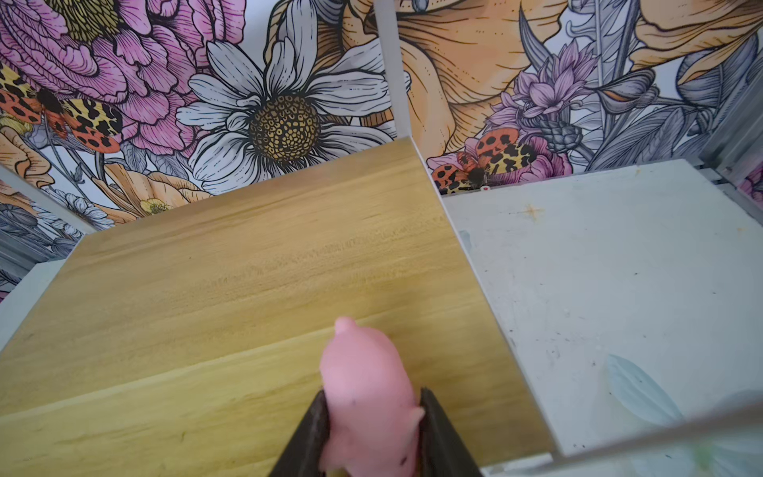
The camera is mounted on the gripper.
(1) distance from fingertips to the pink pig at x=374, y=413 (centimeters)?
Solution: 1.8 cm.
